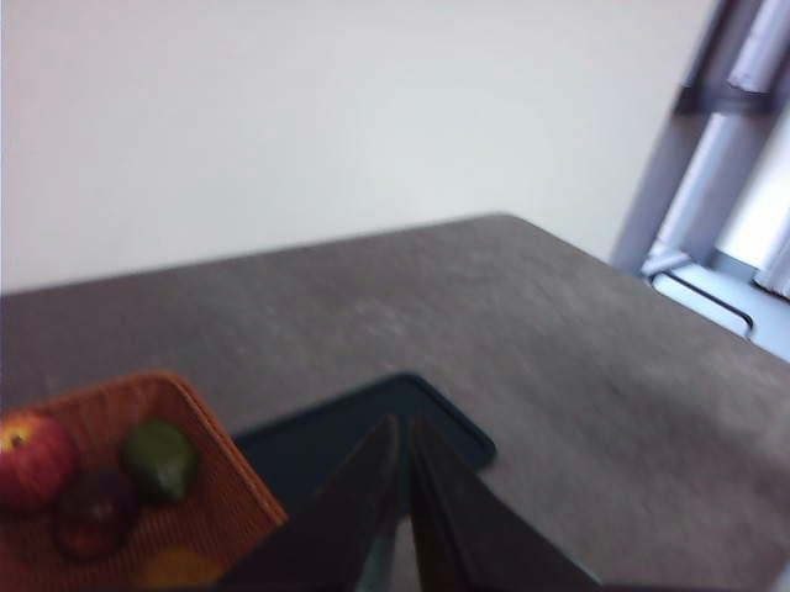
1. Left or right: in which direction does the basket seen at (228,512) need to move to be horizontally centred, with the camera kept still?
right
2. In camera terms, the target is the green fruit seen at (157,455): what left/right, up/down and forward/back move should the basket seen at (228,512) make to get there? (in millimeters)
58mm to the left / 46mm up / 0mm forward
